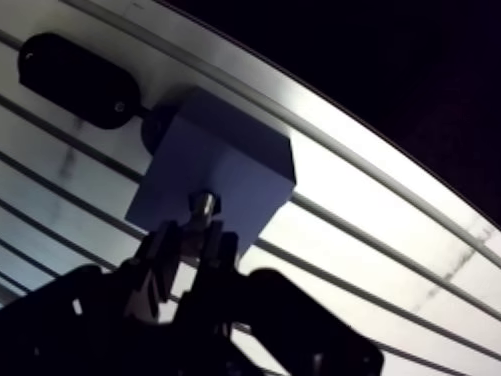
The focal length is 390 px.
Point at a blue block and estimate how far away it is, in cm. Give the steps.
Location: (222, 154)
Edge pixels: (156, 150), (274, 213)
Size in pixels = √((274 − 156)² + (213 − 150)²) = 134 px
Actual size ≈ 7.4 cm
Depth = focal length × actual size / size in pixels = 390 × 7.4 / 134 = 21.5 cm
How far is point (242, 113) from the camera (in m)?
0.251
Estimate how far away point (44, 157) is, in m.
0.277
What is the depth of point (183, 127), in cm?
19.2
